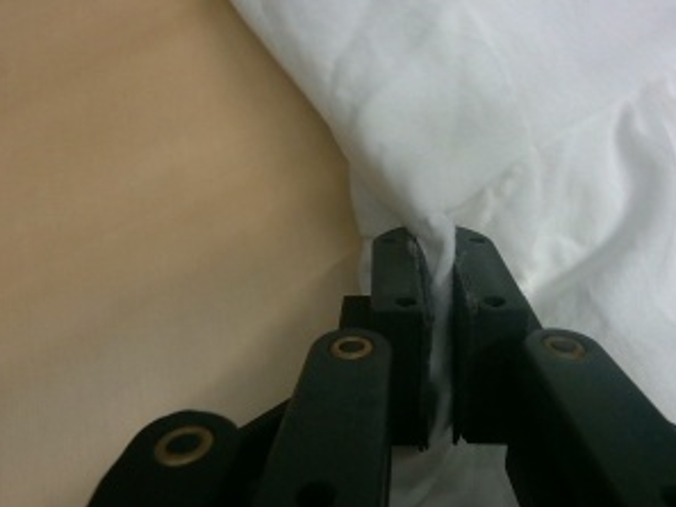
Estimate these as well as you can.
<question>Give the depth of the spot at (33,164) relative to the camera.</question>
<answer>141 millimeters or so.</answer>
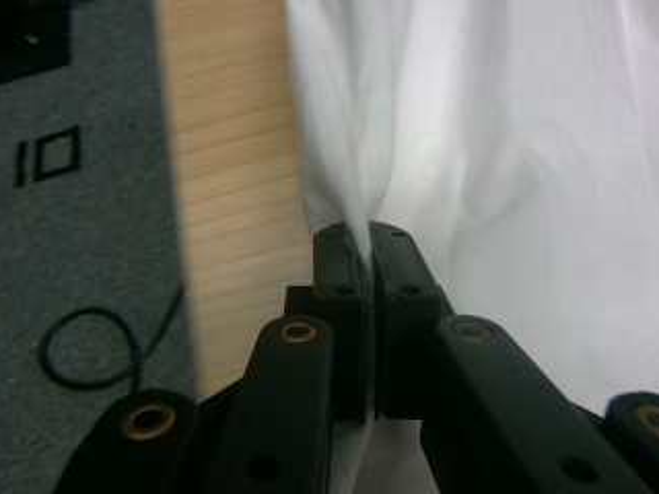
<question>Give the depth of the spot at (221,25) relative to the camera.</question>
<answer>171 millimeters or so.</answer>
